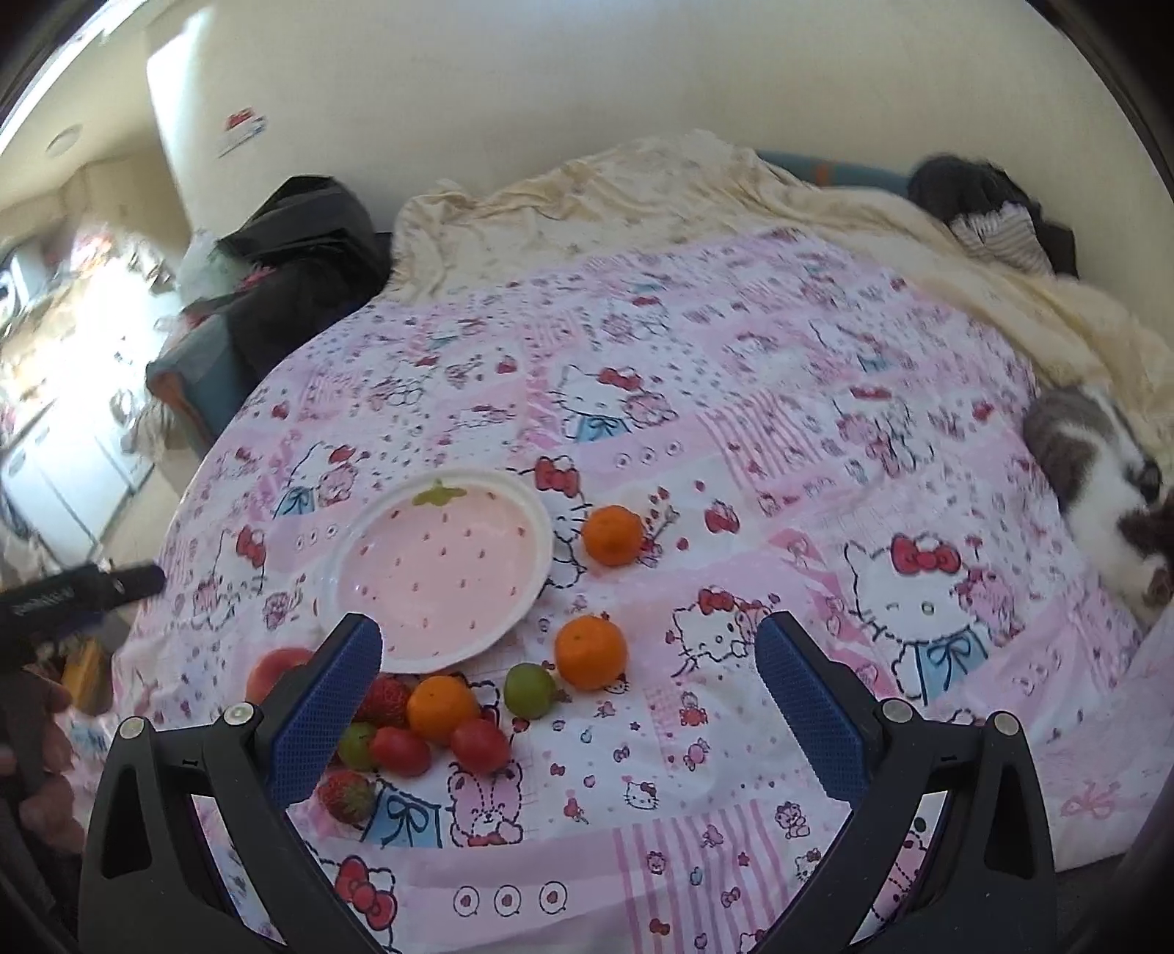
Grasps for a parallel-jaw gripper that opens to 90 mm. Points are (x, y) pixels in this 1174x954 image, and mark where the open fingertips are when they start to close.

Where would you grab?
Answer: [[575, 547], [655, 536]]

